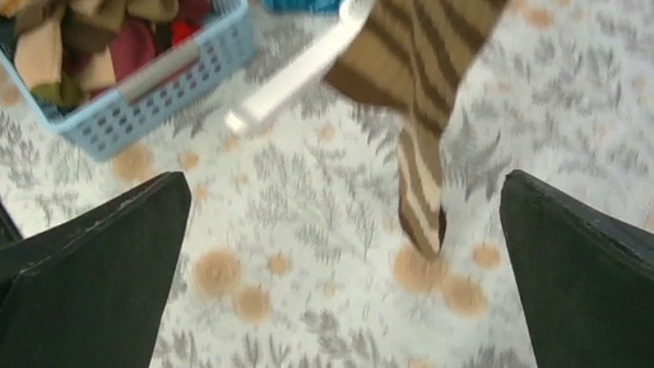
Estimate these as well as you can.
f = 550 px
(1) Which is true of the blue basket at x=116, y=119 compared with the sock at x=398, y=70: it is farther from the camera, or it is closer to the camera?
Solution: farther
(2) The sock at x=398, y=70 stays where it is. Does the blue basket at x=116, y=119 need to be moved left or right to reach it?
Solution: right
